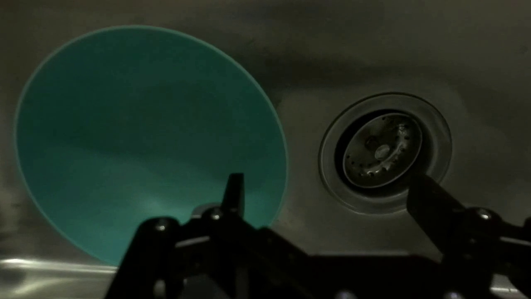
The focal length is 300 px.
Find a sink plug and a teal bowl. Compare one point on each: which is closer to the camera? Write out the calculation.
Sink plug: pixel (381, 151), depth ≈ 28.1 cm
Teal bowl: pixel (145, 125), depth ≈ 24.7 cm
Depths: 24.7 < 28.1
Closer: teal bowl
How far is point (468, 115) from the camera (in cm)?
25.5
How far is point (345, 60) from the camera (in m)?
0.239
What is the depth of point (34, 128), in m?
0.199
